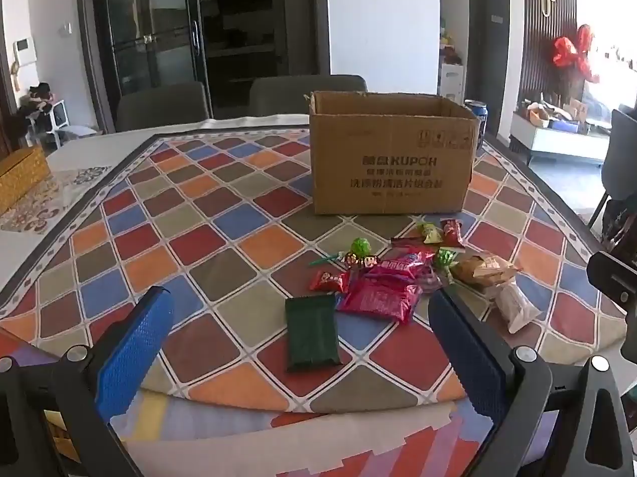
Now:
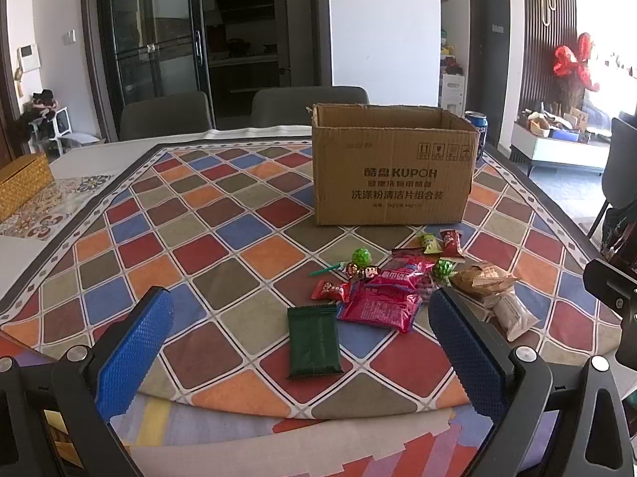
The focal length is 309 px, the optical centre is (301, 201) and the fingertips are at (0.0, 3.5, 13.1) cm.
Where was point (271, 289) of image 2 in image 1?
[268, 280]
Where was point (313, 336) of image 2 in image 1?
[311, 328]
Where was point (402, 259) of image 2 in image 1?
[402, 249]
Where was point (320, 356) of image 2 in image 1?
[318, 348]
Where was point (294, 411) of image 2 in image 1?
[293, 405]
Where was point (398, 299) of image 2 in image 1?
[397, 289]
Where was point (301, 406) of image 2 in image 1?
[299, 400]
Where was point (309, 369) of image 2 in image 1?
[307, 362]
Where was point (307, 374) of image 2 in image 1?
[306, 367]
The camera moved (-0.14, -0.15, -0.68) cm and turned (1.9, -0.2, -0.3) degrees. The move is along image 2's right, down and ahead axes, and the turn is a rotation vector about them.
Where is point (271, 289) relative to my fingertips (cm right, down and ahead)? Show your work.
In image 1: (268, 280)
Lens distortion: small
With the camera's turn undone = (268, 280) rotated by (-1.9, 0.2, 0.3) degrees = (268, 291)
Shift in x = 268 - 271 = -3 px, too small to triangulate
Depth by eye ≈ 35.6 cm
Right of the camera ≈ -3.5 cm
Down from the camera ≈ 10.5 cm
From the fingertips = (right, down, depth) - fingertips = (-3.5, 10.5, 35.6) - (0.0, 3.5, 13.1) = (-3.5, 7.0, 22.5) cm
Between the fingers? no
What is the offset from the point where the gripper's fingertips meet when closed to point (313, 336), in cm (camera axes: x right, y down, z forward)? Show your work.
In image 1: (311, 328)
Lens distortion: small
With the camera's turn undone = (311, 328) rotated by (-1.9, 0.2, 0.3) degrees = (312, 340)
Shift in y = 340 - 336 = 4 px, too small to triangulate
Depth by eye ≈ 28.5 cm
Right of the camera ≈ 1.2 cm
Down from the camera ≈ 13.4 cm
From the fingertips = (right, down, depth) - fingertips = (1.2, 13.4, 28.5) - (0.0, 3.5, 13.1) = (1.2, 9.9, 15.4) cm
Between the fingers? no
